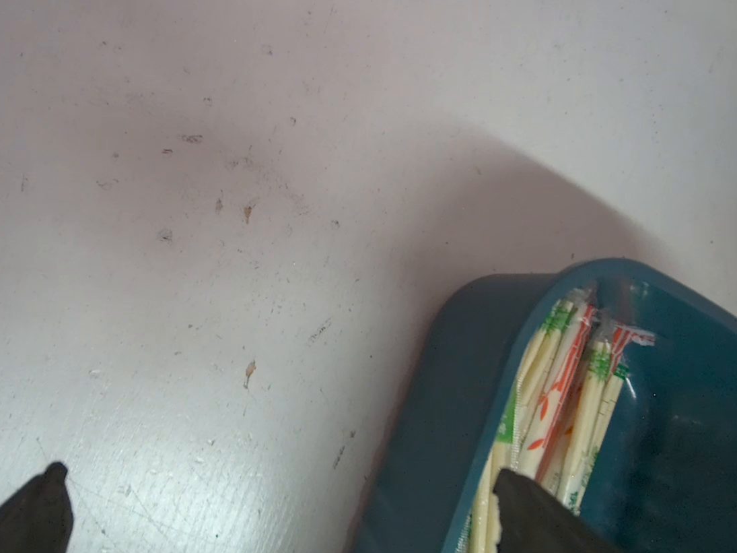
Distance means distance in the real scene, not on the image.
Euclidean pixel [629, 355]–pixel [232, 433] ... 21 centimeters.
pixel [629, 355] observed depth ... 27 centimeters.
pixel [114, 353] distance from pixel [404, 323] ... 12 centimeters.
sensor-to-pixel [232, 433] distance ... 18 centimeters.
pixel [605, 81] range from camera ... 26 centimeters.
